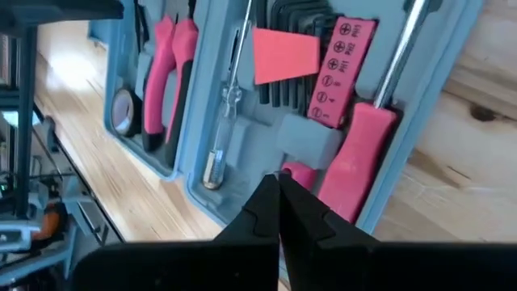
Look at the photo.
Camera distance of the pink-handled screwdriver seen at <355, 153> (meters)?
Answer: about 0.113 meters
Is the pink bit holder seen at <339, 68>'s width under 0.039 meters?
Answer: yes
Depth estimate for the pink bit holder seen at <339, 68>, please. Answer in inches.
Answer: about 4.7 inches
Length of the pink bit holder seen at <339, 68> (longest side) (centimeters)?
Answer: about 4.8 centimeters
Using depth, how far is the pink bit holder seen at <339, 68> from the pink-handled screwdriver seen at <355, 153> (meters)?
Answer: about 0.040 meters
